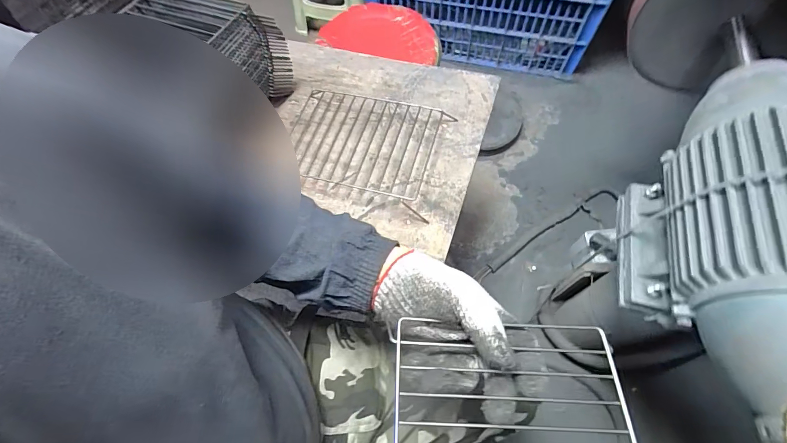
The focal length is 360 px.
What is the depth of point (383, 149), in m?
0.59
